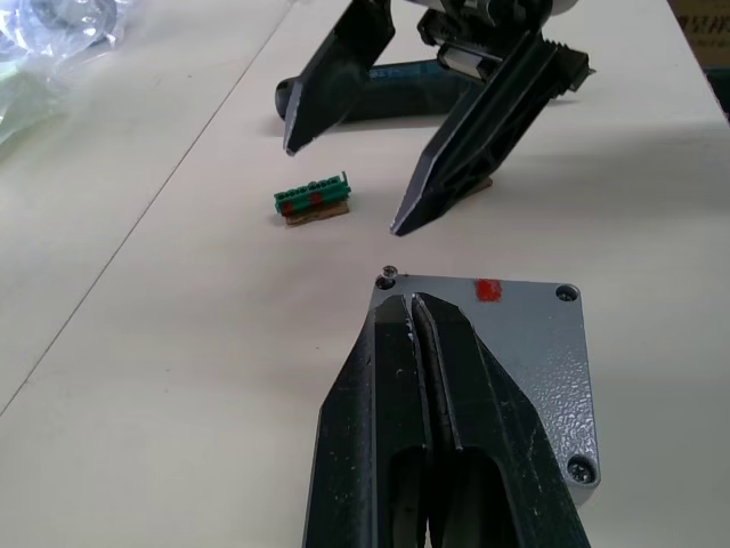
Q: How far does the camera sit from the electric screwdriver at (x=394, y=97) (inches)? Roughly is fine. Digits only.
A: 13
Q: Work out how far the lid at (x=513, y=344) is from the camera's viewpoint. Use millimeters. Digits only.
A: 150
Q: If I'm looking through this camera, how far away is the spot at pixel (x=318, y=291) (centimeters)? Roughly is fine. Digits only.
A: 25
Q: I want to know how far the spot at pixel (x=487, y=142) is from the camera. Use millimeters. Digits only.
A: 158
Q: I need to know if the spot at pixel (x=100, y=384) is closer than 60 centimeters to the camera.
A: Yes.
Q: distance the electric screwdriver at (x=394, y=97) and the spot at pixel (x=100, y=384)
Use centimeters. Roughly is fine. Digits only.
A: 26
